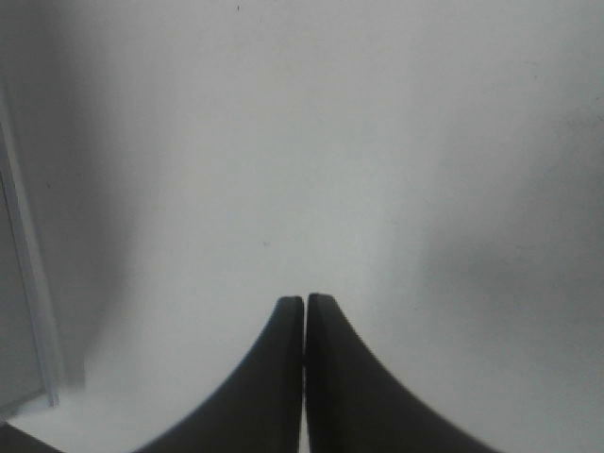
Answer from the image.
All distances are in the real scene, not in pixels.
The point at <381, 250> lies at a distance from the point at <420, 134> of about 5.3 cm.
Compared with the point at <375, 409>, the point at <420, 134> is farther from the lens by 13.2 cm.
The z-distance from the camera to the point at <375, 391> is 7.6 cm.
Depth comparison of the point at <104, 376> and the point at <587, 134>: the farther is the point at <104, 376>.
